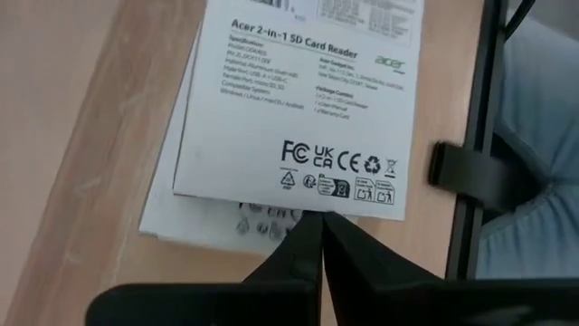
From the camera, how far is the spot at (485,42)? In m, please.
About 0.174 m.

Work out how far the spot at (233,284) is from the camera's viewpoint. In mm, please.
About 36 mm.

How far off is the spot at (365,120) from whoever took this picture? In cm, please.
About 14.1 cm.

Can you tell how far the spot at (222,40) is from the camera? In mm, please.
About 126 mm.

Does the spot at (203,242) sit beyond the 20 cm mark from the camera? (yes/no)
No.

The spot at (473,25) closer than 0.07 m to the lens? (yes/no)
No.

